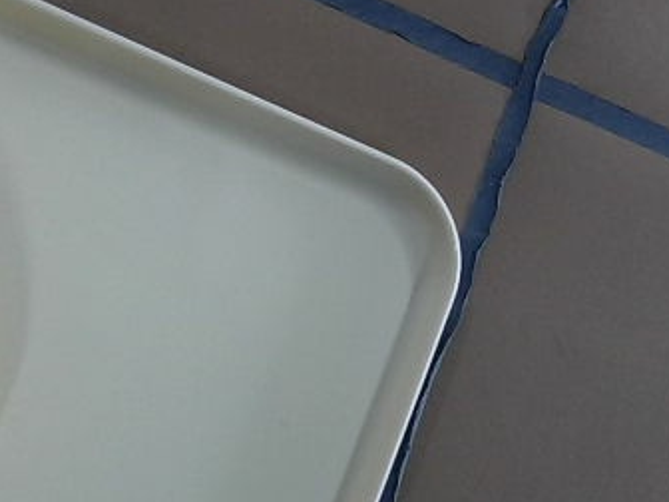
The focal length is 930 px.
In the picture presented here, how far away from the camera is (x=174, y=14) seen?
0.981ft

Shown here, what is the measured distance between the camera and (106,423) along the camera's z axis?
28.5 centimetres

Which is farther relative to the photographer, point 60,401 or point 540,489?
point 540,489

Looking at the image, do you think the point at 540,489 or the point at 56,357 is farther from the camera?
the point at 540,489

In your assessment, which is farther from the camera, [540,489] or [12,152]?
[540,489]

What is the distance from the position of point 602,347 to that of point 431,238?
74 mm

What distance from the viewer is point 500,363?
1.021 ft

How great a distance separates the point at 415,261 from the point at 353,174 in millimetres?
35

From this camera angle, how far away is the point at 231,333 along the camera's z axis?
0.962 feet

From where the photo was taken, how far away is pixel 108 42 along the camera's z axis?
0.29 metres

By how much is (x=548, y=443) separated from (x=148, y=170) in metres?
0.16

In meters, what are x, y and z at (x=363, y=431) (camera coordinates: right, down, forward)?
(0.009, 0.058, 0.298)

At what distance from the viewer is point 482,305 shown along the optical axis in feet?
1.02

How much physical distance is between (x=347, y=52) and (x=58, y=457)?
15.7 centimetres

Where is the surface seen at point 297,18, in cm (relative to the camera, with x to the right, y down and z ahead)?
(-1.2, -7.6, 30.6)

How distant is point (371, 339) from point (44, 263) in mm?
104

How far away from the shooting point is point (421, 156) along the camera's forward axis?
0.31 metres

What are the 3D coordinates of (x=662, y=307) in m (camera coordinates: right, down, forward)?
(0.116, 0.020, 0.324)

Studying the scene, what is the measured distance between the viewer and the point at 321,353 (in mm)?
298

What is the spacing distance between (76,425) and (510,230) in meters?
0.15

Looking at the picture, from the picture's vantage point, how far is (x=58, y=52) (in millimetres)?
289
